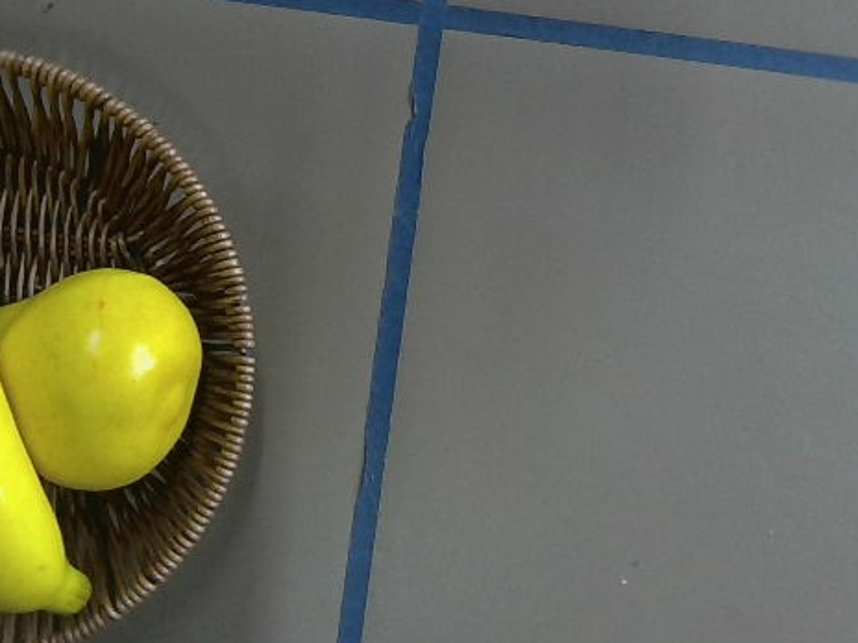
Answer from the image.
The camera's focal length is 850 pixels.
- The yellow pear — how wide is it in reality? (Unit: millimetres) Digits only.
= 64
